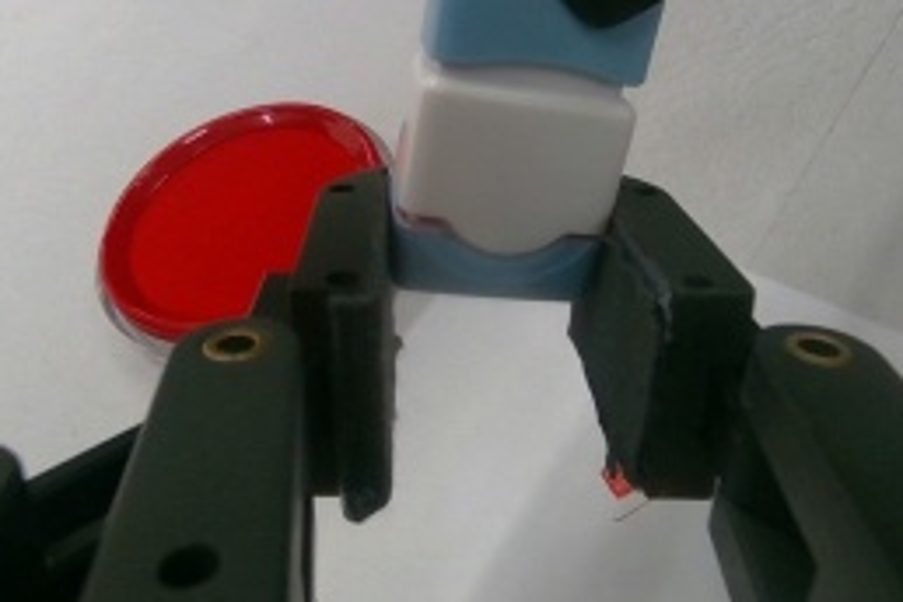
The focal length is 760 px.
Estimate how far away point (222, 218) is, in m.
0.193
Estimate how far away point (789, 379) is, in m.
0.073
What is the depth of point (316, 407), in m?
0.083
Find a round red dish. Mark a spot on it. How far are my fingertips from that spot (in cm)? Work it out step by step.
Where the fingertips would meet: at (467, 272), depth ≈ 10.8 cm
Round red dish: at (208, 222), depth ≈ 19.4 cm
Forward = object depth − fingertip depth = 19.4 − 10.8 = 8.6 cm
Right of the fingertips ≈ -6.2 cm
Down from the fingertips ≈ -1.7 cm
Distance = √(forward² + right² + down²) = √(8.6² + (-6.2)² + (-1.7)²) = 10.7 cm
